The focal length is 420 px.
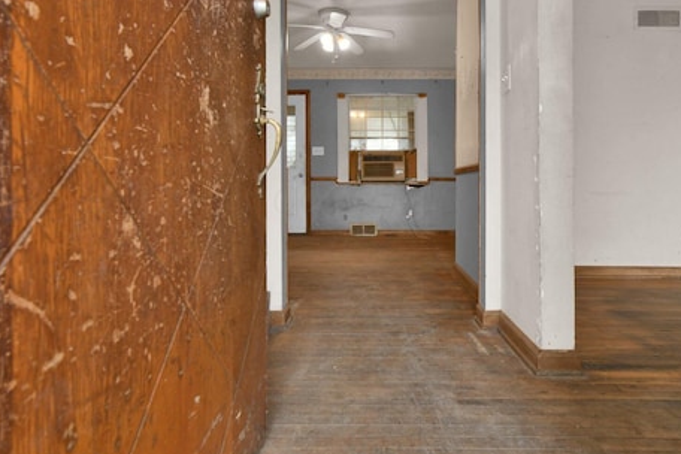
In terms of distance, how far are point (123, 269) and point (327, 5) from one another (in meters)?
4.39

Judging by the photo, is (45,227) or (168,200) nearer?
(45,227)

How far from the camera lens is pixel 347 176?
691cm

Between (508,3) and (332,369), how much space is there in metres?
2.05

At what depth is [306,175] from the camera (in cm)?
689

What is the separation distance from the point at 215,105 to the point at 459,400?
1.35 metres

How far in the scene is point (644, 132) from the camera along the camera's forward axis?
3493 millimetres

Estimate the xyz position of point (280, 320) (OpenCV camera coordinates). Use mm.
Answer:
(-334, 519, 2446)

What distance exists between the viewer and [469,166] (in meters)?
2.88

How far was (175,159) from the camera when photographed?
0.80 m

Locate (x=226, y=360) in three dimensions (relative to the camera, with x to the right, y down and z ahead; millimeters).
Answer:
(-271, 318, 1059)

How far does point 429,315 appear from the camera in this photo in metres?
2.64

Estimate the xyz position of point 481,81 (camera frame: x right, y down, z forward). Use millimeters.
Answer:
(841, -867, 2387)

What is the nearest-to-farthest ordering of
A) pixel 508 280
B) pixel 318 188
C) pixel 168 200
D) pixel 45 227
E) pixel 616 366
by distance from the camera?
pixel 45 227 < pixel 168 200 < pixel 616 366 < pixel 508 280 < pixel 318 188

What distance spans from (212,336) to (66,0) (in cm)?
69

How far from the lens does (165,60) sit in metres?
0.75

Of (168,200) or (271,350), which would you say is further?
(271,350)

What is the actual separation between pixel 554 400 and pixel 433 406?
46 cm

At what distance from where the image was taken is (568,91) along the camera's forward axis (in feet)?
5.66

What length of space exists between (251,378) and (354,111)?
6227mm

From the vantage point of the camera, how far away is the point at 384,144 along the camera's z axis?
23.0 ft

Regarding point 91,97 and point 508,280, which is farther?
point 508,280

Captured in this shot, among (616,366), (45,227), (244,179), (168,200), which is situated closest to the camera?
(45,227)
